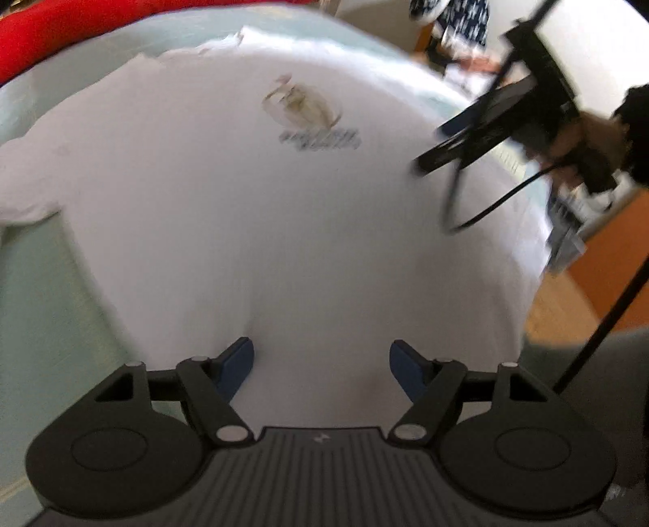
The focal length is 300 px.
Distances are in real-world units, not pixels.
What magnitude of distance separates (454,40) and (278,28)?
87.6cm

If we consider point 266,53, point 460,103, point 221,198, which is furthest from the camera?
point 460,103

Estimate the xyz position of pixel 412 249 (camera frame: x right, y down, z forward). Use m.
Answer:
(0.070, -0.020, 0.226)

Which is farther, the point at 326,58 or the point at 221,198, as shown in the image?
the point at 326,58

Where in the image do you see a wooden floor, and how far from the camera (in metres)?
(568,292), 1.650 metres

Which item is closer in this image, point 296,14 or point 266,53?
point 266,53

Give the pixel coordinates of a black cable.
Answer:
(501, 201)

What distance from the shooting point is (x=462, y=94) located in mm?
491

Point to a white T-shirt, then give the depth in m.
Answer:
[252, 211], 0.197 m

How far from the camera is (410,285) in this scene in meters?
0.210

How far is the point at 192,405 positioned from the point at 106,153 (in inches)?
8.74

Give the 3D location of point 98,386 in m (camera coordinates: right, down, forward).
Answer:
(-0.068, 0.034, 0.069)

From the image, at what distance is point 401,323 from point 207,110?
24.5cm

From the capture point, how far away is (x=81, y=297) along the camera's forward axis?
13.8 centimetres

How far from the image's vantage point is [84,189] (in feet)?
0.547

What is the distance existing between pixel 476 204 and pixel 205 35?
1.530 ft

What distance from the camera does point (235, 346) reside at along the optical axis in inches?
4.97

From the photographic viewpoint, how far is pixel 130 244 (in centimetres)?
16.2

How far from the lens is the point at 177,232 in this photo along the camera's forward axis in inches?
6.88

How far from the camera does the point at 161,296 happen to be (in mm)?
155
